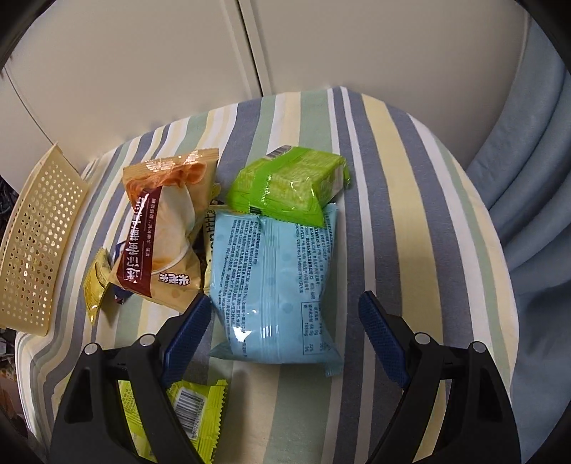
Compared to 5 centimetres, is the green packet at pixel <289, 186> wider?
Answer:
Yes.
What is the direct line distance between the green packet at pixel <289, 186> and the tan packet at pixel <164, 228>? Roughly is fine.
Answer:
Just about 8 centimetres.
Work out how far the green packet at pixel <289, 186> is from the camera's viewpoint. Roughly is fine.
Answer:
Depth: 13 centimetres.
